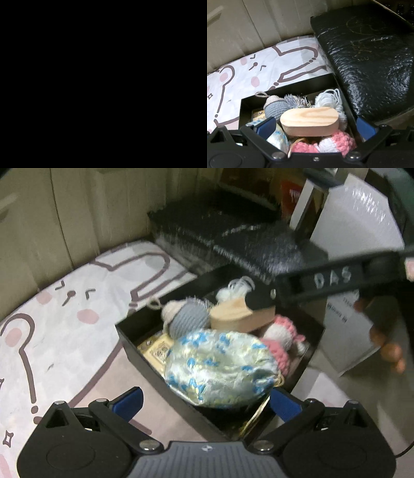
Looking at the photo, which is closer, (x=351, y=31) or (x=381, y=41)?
(x=381, y=41)

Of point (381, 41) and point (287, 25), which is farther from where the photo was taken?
point (287, 25)

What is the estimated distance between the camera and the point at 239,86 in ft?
1.218

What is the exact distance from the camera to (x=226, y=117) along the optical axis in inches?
12.06

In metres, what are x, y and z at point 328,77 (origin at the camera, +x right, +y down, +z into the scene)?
(0.035, -0.012, 0.252)

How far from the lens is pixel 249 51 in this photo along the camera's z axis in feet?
1.503

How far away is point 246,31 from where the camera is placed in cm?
39.4

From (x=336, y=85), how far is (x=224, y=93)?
363mm

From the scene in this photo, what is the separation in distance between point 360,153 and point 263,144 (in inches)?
2.07

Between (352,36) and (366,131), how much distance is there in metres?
0.235

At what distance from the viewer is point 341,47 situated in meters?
0.263

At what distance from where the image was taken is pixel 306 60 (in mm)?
377

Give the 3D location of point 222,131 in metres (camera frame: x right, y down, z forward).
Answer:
(-0.064, 0.034, 0.073)

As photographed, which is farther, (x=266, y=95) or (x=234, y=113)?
(x=234, y=113)

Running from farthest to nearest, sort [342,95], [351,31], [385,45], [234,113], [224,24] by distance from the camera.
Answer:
[224,24] > [234,113] > [351,31] > [385,45] > [342,95]

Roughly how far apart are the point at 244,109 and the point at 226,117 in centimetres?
13.1

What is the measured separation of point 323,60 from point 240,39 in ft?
1.040

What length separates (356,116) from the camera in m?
0.183

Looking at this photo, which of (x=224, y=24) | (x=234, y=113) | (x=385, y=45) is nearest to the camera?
(x=385, y=45)

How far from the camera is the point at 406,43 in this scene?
0.223 m

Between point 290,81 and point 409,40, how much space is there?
321mm

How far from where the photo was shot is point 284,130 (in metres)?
0.190

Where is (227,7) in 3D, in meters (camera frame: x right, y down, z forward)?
(-0.272, -0.245, 0.299)
